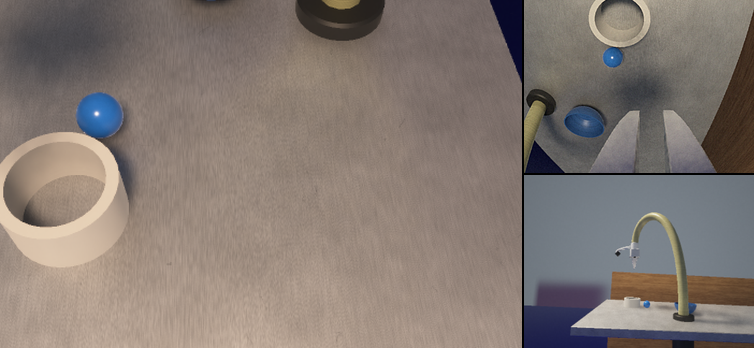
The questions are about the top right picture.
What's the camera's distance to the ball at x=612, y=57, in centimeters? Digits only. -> 31.2
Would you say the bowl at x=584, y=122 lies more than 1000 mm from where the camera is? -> no
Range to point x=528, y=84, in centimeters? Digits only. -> 40.8
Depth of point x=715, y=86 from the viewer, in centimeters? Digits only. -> 40.2
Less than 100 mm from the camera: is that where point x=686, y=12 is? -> no
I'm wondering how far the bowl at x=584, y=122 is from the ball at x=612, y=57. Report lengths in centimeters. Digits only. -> 26.3
